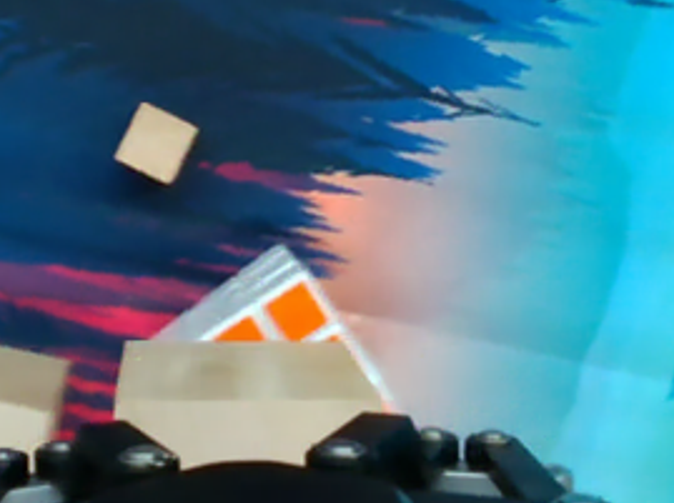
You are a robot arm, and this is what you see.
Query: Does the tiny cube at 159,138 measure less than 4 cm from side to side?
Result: yep
